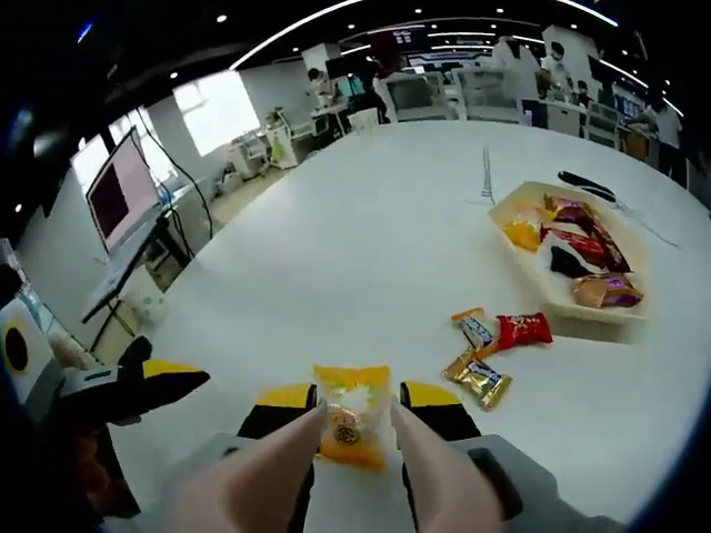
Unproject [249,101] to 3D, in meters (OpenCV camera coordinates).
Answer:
(-2.447, -3.853, 3.733)

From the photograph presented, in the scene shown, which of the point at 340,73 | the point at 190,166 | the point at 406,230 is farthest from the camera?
the point at 190,166

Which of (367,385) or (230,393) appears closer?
(367,385)

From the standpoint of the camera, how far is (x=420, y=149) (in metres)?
0.464

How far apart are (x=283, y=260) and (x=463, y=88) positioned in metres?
1.649

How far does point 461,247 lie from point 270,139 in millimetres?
3939

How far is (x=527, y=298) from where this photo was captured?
16.1 cm

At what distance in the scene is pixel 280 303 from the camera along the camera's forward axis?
23.4 centimetres

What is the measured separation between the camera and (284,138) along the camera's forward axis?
9.865 ft

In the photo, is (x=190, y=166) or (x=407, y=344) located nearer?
(x=407, y=344)

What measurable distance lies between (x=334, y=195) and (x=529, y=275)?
319mm

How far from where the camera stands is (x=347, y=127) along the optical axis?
3.244 meters

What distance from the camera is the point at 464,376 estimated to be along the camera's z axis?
0.132 meters

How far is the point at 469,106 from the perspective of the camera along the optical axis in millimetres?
1169

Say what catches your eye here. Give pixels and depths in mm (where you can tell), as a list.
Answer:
- shallow beige tray (564,297)
- red wrapper (522,329): 134 mm

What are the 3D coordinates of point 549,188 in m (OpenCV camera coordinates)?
(0.239, -0.109, 0.209)

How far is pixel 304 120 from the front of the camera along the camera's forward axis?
283.5 cm

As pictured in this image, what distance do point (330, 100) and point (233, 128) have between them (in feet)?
7.006
